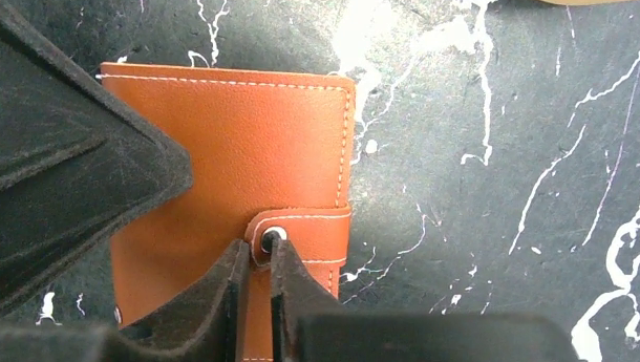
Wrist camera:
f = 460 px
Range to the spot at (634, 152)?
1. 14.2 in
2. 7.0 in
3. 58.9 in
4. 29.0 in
2

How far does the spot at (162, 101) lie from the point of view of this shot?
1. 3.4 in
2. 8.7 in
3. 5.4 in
3

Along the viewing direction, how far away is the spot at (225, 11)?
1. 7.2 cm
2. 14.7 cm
2

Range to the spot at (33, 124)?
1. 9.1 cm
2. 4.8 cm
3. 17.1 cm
1

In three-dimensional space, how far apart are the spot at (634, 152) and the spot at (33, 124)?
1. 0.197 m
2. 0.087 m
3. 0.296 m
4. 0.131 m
1

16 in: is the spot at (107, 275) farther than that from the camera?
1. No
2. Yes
1

